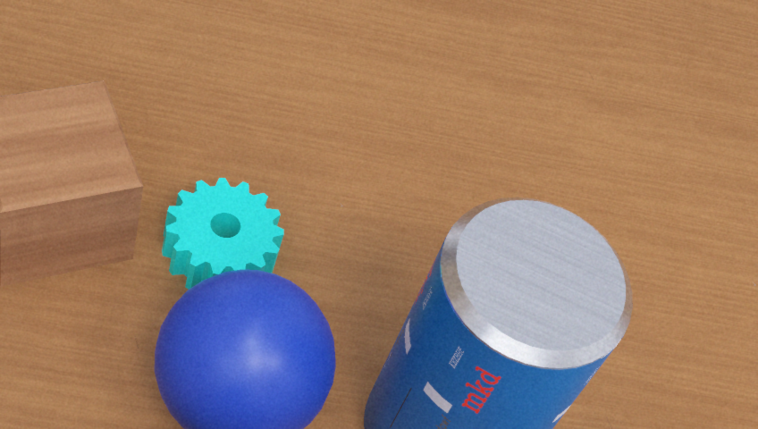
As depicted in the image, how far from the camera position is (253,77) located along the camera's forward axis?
59.8 cm

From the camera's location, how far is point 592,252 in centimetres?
42.6

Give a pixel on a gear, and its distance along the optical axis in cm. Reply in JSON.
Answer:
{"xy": [220, 231], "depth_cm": 53.9}

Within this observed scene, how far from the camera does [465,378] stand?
41.8cm

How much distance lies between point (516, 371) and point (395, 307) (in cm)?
14.4

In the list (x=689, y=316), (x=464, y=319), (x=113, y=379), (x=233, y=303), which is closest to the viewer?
(x=464, y=319)

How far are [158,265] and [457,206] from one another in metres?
0.140

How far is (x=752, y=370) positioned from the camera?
0.567 metres

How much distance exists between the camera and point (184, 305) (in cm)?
45.8

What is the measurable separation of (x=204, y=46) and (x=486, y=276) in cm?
24.7

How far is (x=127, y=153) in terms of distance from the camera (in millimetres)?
490

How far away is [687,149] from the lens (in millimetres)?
637

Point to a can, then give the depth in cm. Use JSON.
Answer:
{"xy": [505, 323], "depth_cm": 40.1}

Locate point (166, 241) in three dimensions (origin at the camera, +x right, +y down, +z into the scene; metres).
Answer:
(-0.087, 0.011, 0.522)

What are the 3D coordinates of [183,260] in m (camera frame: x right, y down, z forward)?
(-0.079, 0.019, 0.519)

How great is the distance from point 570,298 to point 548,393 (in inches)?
1.26

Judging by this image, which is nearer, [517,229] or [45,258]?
[517,229]

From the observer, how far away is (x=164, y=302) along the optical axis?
1.699 feet

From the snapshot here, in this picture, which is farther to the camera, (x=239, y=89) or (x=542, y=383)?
(x=239, y=89)
